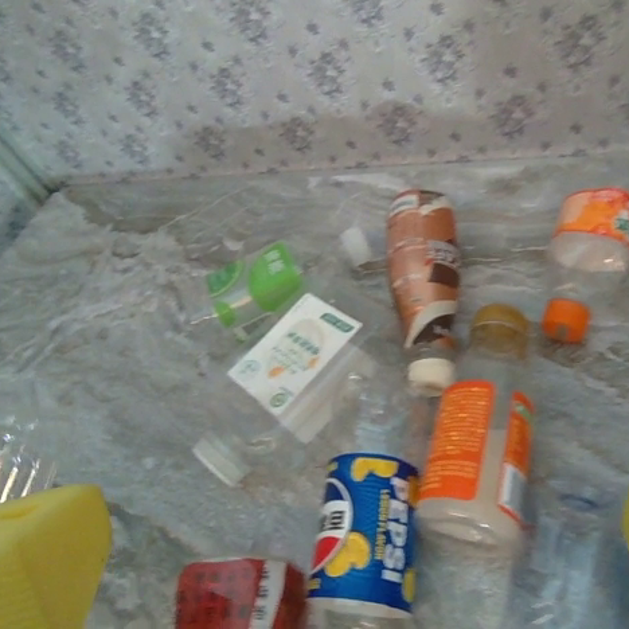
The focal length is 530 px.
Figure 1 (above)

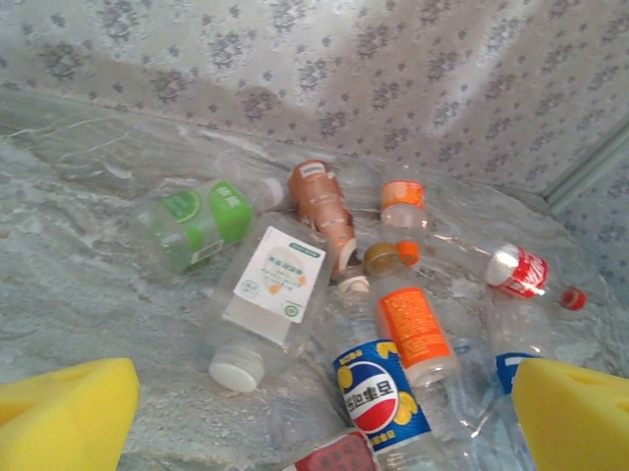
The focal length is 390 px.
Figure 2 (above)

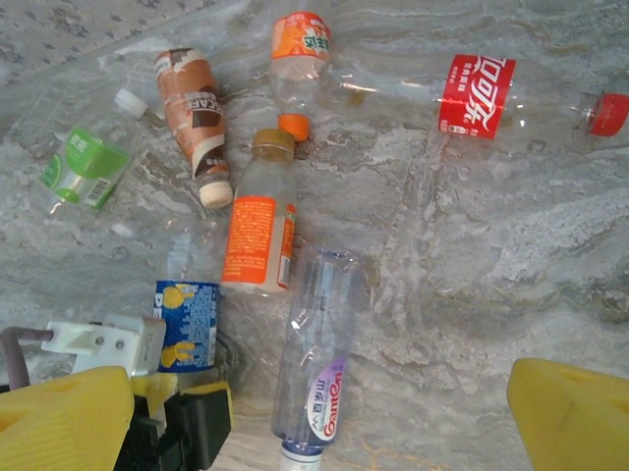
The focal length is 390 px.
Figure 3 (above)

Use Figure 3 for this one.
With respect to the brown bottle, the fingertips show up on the right side of the frame.
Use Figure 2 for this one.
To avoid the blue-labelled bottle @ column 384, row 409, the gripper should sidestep left.
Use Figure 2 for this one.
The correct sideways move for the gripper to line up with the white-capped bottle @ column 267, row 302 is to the left.
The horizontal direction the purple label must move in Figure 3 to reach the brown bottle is left.
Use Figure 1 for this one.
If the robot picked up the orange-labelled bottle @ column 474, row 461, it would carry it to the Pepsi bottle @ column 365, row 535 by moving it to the left in the frame.
